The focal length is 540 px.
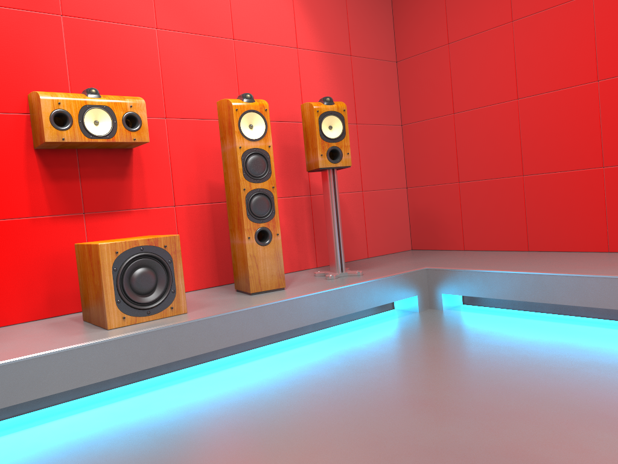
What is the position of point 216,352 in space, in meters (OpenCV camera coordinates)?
(-0.44, 0.57, 2.55)

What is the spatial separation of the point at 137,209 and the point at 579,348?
7.40 ft

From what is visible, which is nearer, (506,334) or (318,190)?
(506,334)

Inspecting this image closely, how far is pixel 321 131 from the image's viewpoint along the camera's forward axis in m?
3.06

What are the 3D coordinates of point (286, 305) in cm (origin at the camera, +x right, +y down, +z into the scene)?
(-11, 35, 256)

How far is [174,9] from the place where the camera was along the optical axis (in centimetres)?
307

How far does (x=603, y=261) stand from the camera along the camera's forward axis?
284 centimetres

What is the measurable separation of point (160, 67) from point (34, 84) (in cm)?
68

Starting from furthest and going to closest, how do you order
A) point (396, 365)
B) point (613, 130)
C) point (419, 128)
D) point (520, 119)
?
point (419, 128) → point (520, 119) → point (613, 130) → point (396, 365)

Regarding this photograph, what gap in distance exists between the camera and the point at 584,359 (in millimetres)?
2073

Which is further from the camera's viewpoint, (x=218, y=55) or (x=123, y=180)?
(x=218, y=55)

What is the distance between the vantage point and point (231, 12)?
3311 millimetres

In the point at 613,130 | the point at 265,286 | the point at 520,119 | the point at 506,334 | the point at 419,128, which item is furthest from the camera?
the point at 419,128

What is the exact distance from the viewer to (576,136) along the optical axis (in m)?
3.23

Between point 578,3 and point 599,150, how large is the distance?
870mm

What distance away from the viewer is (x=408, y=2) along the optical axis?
13.5ft

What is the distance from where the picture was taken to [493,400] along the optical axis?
5.74 feet

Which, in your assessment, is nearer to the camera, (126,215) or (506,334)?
(506,334)

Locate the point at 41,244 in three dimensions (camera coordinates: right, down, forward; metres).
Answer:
(-1.31, 0.06, 2.62)

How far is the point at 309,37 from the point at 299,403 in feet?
8.72

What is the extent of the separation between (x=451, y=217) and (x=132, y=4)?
101 inches

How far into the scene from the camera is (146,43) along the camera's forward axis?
9.74 feet

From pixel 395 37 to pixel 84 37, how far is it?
7.93 ft
